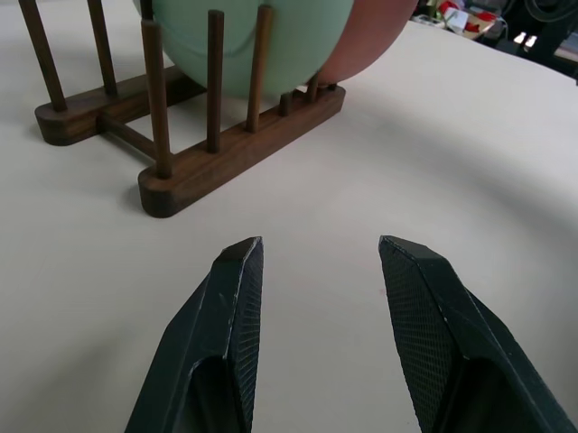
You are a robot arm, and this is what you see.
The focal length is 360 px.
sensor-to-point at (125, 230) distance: 188 mm
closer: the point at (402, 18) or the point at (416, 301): the point at (416, 301)
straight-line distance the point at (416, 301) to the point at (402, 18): 240 mm
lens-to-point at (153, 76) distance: 163 mm
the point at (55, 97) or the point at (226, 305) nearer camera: the point at (226, 305)
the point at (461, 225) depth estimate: 239 mm
